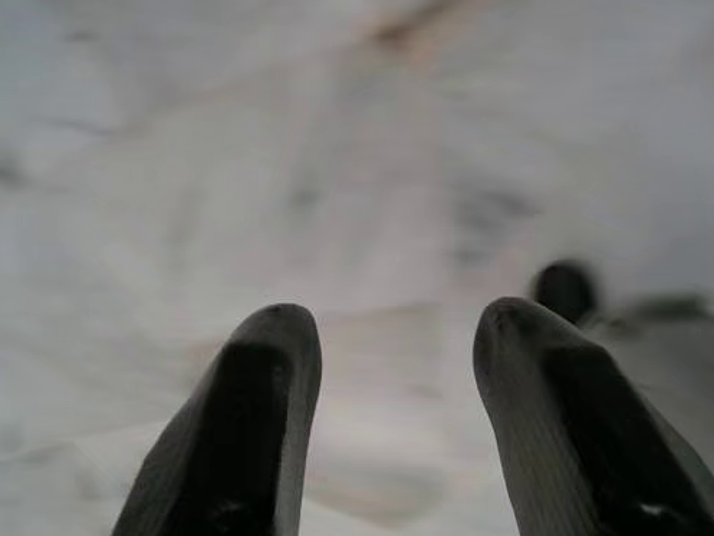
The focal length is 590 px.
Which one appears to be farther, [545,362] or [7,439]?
[7,439]

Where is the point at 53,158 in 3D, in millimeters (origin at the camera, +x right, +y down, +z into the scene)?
(-457, -164, 876)

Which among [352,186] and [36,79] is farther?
[36,79]

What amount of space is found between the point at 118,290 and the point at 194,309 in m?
0.13

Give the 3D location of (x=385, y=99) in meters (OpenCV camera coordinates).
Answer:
(0.038, -0.219, 0.767)

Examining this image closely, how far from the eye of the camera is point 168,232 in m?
0.82

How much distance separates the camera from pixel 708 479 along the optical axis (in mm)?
62

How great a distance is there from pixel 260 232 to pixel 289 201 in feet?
0.19

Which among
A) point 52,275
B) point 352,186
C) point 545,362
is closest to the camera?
point 545,362

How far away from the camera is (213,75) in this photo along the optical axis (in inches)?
32.13

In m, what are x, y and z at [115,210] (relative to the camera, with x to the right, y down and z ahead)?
(-0.351, -0.083, 0.846)

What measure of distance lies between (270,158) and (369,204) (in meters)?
0.15

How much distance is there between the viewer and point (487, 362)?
0.10 m

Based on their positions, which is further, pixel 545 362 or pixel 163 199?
pixel 163 199

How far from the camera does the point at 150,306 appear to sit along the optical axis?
0.83 metres

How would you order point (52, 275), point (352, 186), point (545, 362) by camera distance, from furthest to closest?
point (52, 275), point (352, 186), point (545, 362)

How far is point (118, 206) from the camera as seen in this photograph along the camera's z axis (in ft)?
2.77

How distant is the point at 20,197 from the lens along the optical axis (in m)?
0.89

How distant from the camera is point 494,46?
76.5 cm

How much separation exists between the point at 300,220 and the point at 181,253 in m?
0.18

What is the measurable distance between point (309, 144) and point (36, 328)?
508 mm

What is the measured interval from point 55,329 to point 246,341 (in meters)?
0.91

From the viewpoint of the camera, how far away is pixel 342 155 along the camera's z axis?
2.539 ft
